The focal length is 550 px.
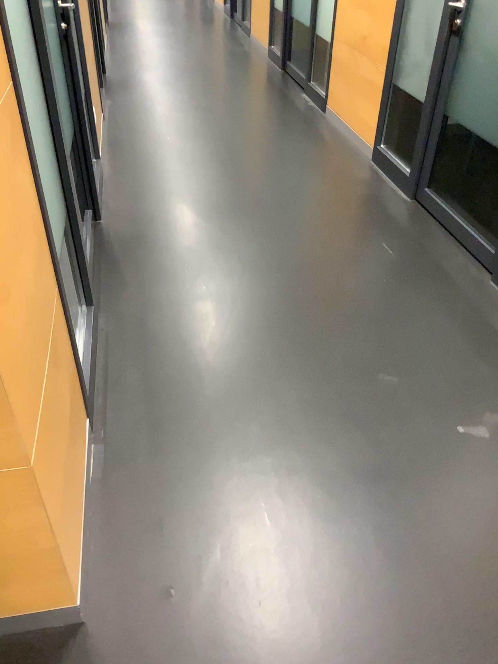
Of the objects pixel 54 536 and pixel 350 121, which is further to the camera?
pixel 350 121

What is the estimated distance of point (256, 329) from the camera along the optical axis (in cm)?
225

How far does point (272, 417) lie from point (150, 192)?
1.93m

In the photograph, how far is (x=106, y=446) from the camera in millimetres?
1757

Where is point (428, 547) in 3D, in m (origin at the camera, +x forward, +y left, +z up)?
(1.48, -0.48, -0.60)

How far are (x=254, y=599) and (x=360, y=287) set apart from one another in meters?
1.51

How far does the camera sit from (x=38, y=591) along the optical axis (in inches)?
48.1

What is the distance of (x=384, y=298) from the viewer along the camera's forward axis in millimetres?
2445

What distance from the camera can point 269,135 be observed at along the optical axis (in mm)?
4191

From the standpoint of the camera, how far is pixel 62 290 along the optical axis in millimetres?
1502

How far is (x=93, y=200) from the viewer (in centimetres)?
319

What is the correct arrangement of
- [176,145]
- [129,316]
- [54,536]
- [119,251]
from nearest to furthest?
1. [54,536]
2. [129,316]
3. [119,251]
4. [176,145]

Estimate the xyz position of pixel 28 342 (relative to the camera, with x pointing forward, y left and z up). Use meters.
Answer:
(1.03, 0.41, -0.03)

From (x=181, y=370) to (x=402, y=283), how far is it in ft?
3.75

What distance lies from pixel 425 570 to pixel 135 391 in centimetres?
108

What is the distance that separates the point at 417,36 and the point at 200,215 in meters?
1.51

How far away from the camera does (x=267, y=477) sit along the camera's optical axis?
1.66 metres

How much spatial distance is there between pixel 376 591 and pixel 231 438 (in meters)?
0.63

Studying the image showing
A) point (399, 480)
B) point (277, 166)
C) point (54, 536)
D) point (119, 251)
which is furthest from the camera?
point (277, 166)

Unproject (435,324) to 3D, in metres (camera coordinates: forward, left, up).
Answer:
(2.29, -0.78, 0.00)

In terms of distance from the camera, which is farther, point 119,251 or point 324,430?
point 119,251

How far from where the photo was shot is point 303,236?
9.46ft

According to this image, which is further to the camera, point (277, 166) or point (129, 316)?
point (277, 166)
